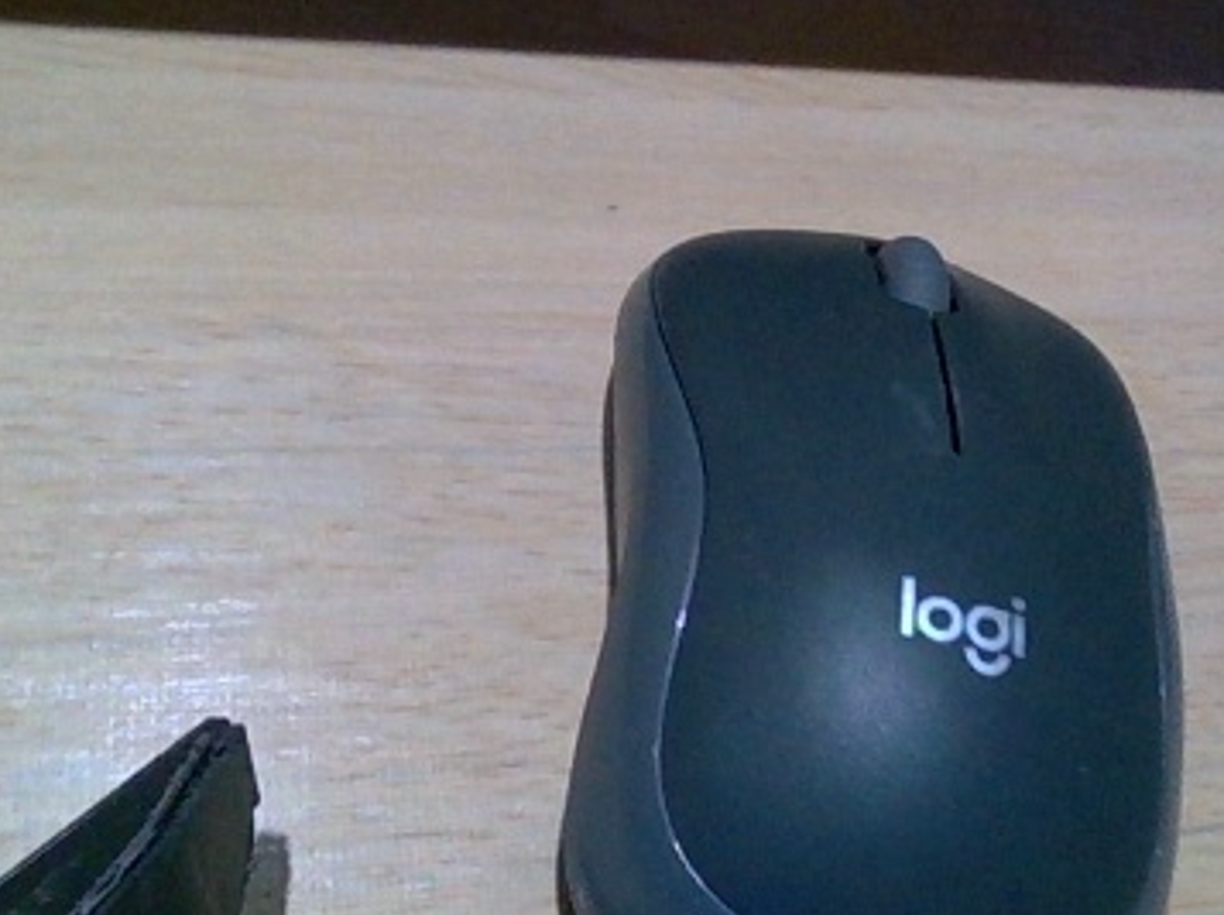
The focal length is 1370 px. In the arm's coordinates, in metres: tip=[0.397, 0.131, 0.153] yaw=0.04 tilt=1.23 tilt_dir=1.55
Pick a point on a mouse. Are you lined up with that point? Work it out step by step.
Mouse: pixel (876, 663)
Where the gripper would land, going straight down: (776, 807)
Gap right in the picture ~ 0.007 m
Gap up in the picture ~ 0.011 m
Picture right, in the arm's axes = (cos(yaw), sin(yaw)) = (cos(0.04), sin(0.04)) = (0.999, 0.040)
Picture up, in the arm's axes = (-sin(yaw), cos(yaw)) = (-0.040, 0.999)
Move = gap right * picture right + gap up * picture up = 0.007 * (0.999, 0.040) + 0.011 * (-0.040, 0.999) = (0.007, 0.011) m
New position = tip + move = (0.397, 0.131) + (0.007, 0.011) = (0.404, 0.142) m
Length of the move = sqrt(0.007**2 + 0.011**2) = 0.013 m
Lined up (within 0.02 m)? 0.013 < 0.02, so yes
